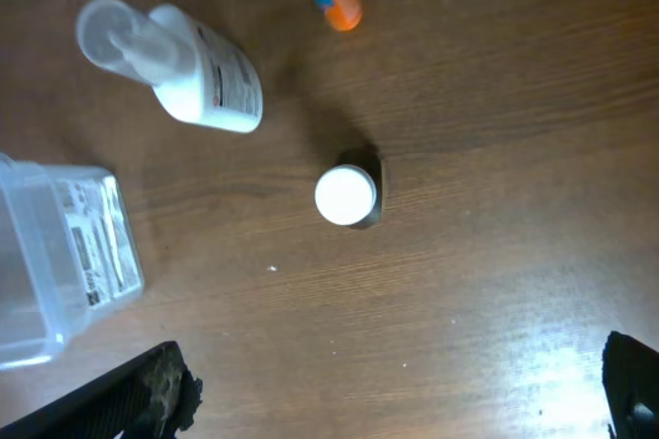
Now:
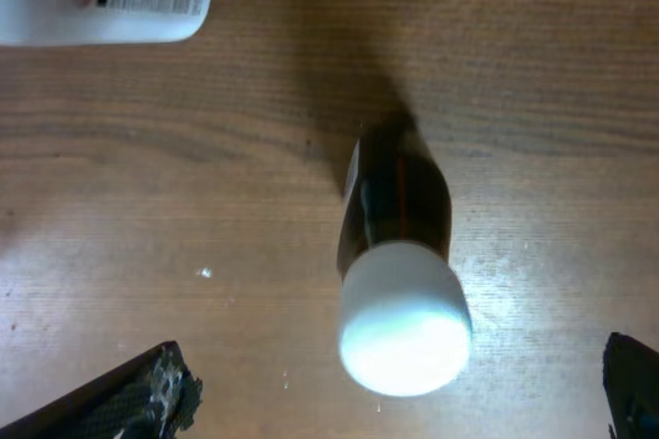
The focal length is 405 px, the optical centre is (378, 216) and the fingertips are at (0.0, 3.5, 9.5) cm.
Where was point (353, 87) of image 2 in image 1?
[339, 137]
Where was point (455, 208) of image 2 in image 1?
[413, 194]
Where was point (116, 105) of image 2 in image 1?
[221, 174]
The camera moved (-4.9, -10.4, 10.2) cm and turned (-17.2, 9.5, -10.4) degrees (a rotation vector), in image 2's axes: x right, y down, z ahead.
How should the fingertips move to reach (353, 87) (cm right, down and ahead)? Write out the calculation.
In image 1: (339, 137)
Lens distortion: small
With the camera's turn undone = (339, 137) rotated by (17.2, -9.5, 10.4) degrees = (290, -19)
Shift in y = -19 - 87 = -106 px
Pixels from centre = -19 - 216 = -235 px
Depth = (focal length * move down - pixels from centre * move ahead) / shift = (405 * (-10.4) - (-235) * 10.2) / (-106) = (-4212 - (-2397)) / (-106) = -1815 / (-106) = 17.1 cm
Right of the camera = (x - centre x) * depth / focal length = (353 - 378) * 17.1 / 405 = -1.1 cm
Down from the camera = (y - centre y) * depth / focal length = (87 - 216) * 17.1 / 405 = -5.4 cm
Offset = (right, down, depth) - fingertips = (-1.1, -5.4, 17.1) - (0.0, 3.5, 9.5) = (-1.1, -8.9, 7.6) cm
Would the fingertips close on that exact spot? no
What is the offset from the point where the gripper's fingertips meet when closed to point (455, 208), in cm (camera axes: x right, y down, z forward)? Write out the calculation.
In image 1: (413, 194)
Lens distortion: small
With the camera's turn undone = (413, 194) rotated by (17.2, -9.5, 10.4) degrees = (361, 68)
Shift in y = 68 - 208 = -140 px
Pixels from centre = 68 - 216 = -148 px
Depth = (focal length * move down - pixels from centre * move ahead) / shift = (405 * (-10.4) - (-148) * 10.2) / (-140) = (-4212 - (-1509.6)) / (-140) = -2702.4 / (-140) = 19.3 cm
Right of the camera = (x - centre x) * depth / focal length = (455 - 378) * 19.3 / 405 = 3.7 cm
Down from the camera = (y - centre y) * depth / focal length = (208 - 216) * 19.3 / 405 = -0.4 cm
Offset = (right, down, depth) - fingertips = (3.7, -0.4, 19.3) - (0.0, 3.5, 9.5) = (3.7, -3.9, 9.8) cm
Would the fingertips close on that exact spot? no
